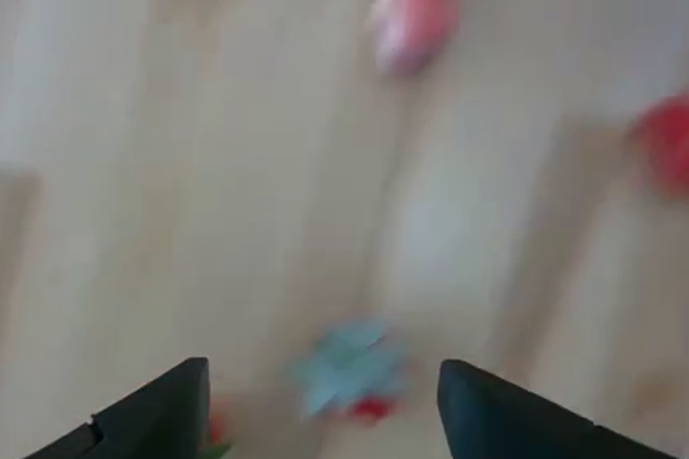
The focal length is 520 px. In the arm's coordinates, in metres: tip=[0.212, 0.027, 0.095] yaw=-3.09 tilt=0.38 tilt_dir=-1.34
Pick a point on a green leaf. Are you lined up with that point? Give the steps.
Green leaf: pixel (346, 376)
Going straight down, the gripper lands at: (322, 343)
Offset right in the image ≈ 0.009 m
Offset up in the image ≈ -0.012 m
Image right, in the arm's axes = (cos(yaw), sin(yaw)) = (cos(-3.09), sin(-3.09)) = (-0.999, -0.052)
Image up, in the arm's axes = (-sin(yaw), cos(yaw)) = (0.052, -0.999)
Move = offset right · image right + offset up · image up = 0.009 · (-0.999, -0.052) + (-0.012) · (0.052, -0.999) = (-0.010, 0.012) m
New position = tip + move = (0.212, 0.027) + (-0.010, 0.012) = (0.202, 0.039) m
Length of the move = √((-0.010)² + 0.012²) = 0.016 m
Lined up (within 0.02 m)? 0.016 < 0.02, so yes
